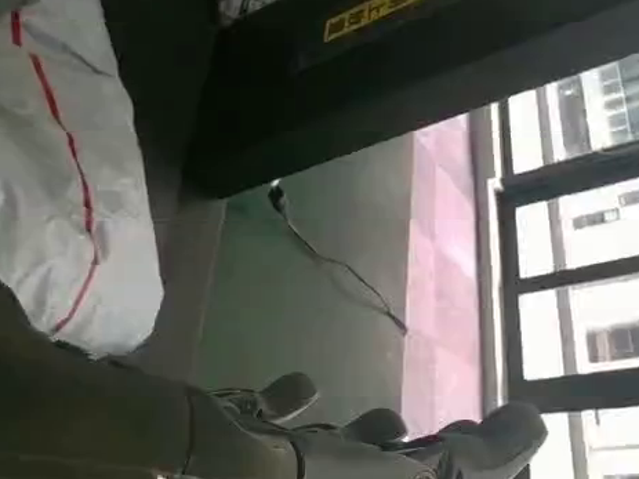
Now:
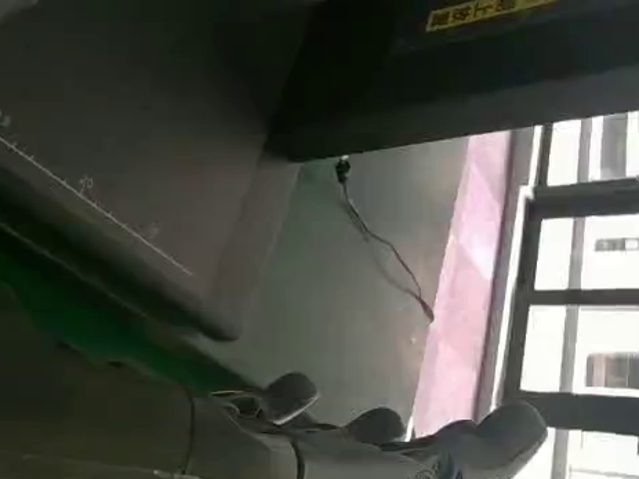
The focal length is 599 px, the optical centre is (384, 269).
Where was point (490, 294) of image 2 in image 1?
[477, 290]
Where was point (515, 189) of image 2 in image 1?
[483, 184]
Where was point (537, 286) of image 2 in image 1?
[522, 274]
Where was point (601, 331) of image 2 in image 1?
[595, 307]
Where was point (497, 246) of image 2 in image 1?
[475, 242]
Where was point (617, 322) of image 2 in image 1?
[609, 295]
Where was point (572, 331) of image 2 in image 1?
[566, 312]
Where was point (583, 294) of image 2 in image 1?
[570, 274]
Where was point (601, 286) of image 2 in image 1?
[586, 262]
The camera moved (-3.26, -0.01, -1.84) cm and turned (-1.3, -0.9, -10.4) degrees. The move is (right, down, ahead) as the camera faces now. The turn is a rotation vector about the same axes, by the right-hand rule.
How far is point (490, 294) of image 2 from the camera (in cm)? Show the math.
Match in image 1: (477, 290)
Lens distortion: small
Corrected for the turn = (477, 290) rotated by (1.3, 0.9, 10.4) degrees = (482, 294)
Parallax in x = 482 - 490 = -8 px, too small to triangulate
Depth ≈ 269.5 cm
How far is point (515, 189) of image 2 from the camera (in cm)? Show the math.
Match in image 1: (483, 184)
Lens distortion: small
Corrected for the turn = (483, 184) rotated by (1.3, 0.9, 10.4) degrees = (508, 190)
Parallax in x = 508 - 515 = -7 px, too small to triangulate
Depth ≈ 283.4 cm
